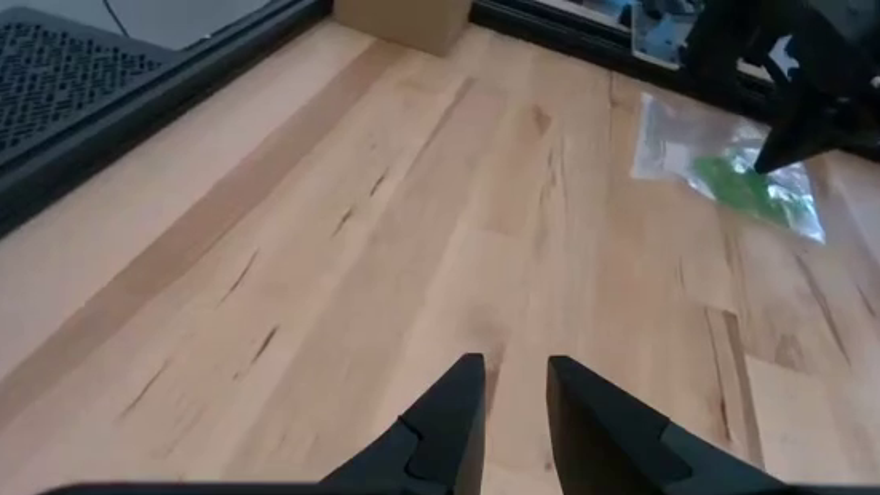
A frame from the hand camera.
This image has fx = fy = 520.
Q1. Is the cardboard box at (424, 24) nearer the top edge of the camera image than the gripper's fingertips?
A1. Yes.

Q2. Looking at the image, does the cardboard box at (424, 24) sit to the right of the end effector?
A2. No.

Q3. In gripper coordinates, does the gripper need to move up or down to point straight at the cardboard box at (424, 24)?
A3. Up.

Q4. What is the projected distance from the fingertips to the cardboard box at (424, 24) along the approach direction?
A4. About 403 millimeters.

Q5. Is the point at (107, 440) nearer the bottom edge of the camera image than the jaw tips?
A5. Yes.

